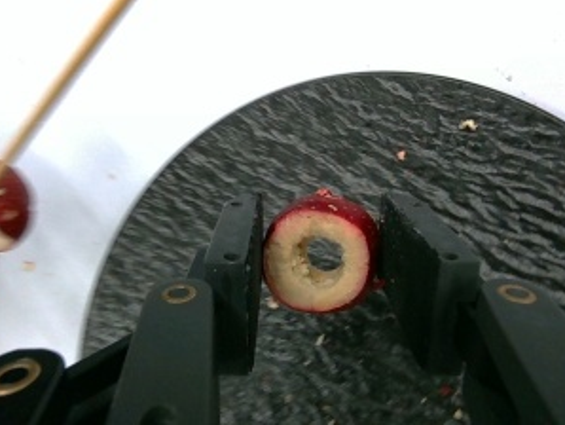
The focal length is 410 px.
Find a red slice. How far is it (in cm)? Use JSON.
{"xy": [321, 217], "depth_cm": 8.3}
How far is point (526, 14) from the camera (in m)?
0.171
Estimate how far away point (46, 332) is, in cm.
19.3
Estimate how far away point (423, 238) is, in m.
0.075
